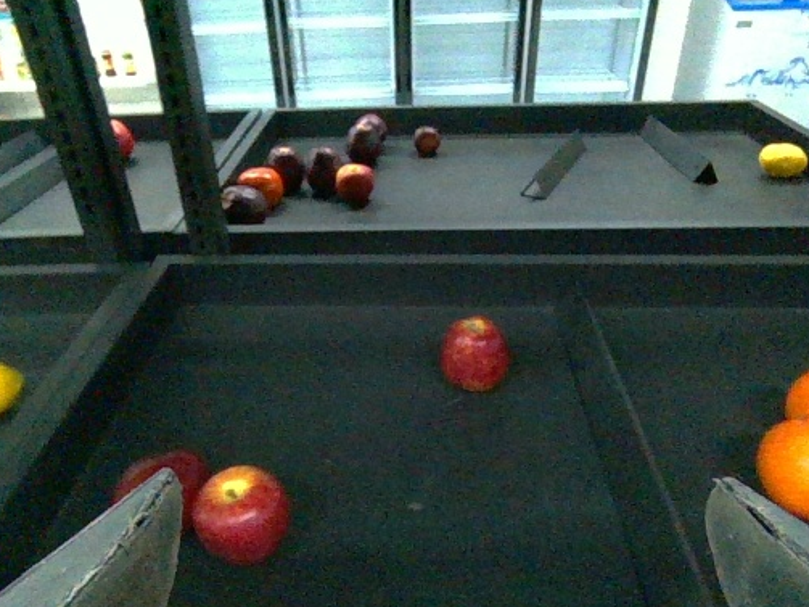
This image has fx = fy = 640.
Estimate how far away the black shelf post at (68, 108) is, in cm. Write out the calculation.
Physical size ≈ 7.8 cm
Endpoints: (45, 116), (104, 98)
Size in pixels = sqrt((104 - 45)^2 + (116 - 98)^2) = 62 px
Distance = focal length * physical size / size in pixels = 640 * 7.8 / 62 = 80.5 cm
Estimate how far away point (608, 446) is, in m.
0.655
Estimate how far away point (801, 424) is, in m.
0.576
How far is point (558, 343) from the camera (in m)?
0.851
